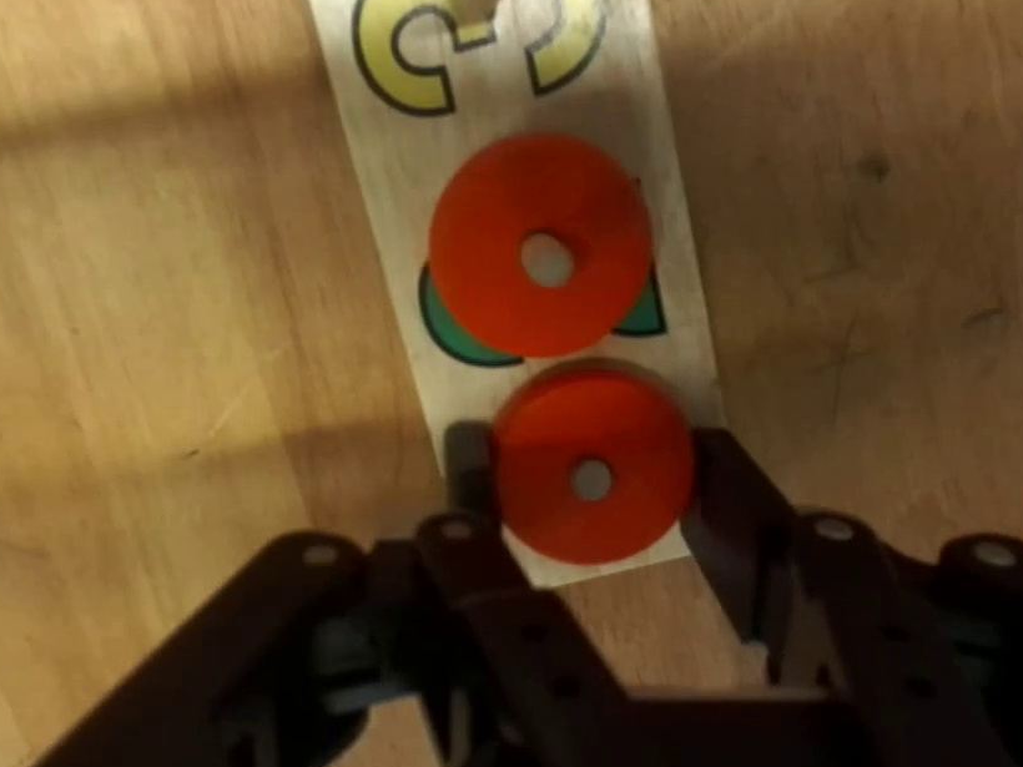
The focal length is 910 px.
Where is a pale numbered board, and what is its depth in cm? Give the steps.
Pixel: (463, 74)
Edges: (363, 192), (673, 134)
Apparent size = √((673 − 363)² + (192 − 134)²) = 315 px
Real size ≈ 5.7 cm
Distance = focal length × real size / apparent size = 910 × 5.7 / 315 = 16.5 cm
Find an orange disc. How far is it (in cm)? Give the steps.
Pixel: (540, 190)
Edges: (460, 324), (617, 167)
Apparent size = √((617 − 460)² + (324 − 167)²) = 222 px
Real size ≈ 3.6 cm
Distance = focal length × real size / apparent size = 910 × 3.6 / 222 = 14.8 cm
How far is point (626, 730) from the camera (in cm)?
8.1
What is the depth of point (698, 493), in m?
0.162
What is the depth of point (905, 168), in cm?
16.7
